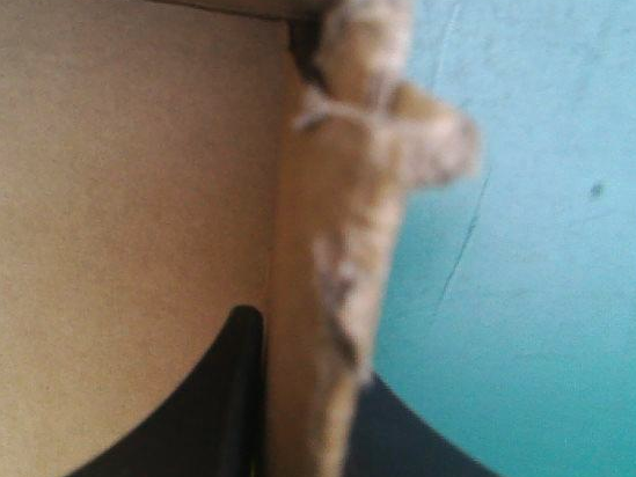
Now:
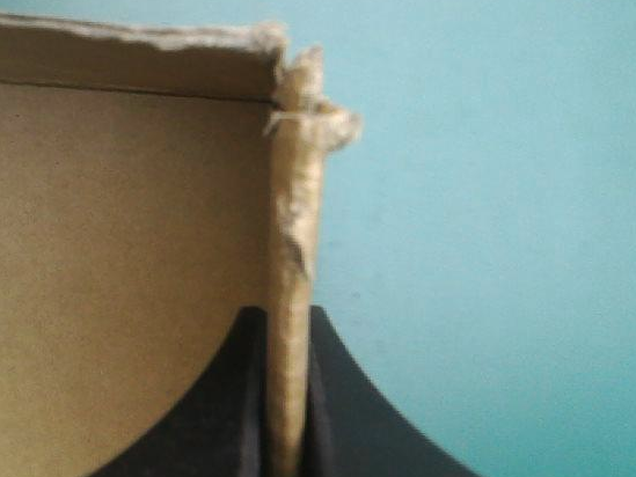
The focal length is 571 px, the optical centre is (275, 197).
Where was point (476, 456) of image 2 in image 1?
out of view
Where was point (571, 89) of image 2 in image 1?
out of view
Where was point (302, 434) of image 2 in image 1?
on the gripper
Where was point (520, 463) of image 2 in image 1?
out of view
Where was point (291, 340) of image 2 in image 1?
moved
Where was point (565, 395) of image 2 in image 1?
out of view
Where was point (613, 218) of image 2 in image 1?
out of view
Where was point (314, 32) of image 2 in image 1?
out of view
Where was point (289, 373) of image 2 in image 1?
moved
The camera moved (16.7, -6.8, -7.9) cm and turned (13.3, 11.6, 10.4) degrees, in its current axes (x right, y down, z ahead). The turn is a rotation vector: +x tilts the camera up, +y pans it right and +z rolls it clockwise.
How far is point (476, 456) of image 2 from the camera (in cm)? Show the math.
Same point in image 1: out of view, so can't triangulate
Depth ≈ 28.7 cm
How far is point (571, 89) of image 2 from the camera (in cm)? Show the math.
Same point in image 1: out of view, so can't triangulate
Depth ≈ 30.8 cm
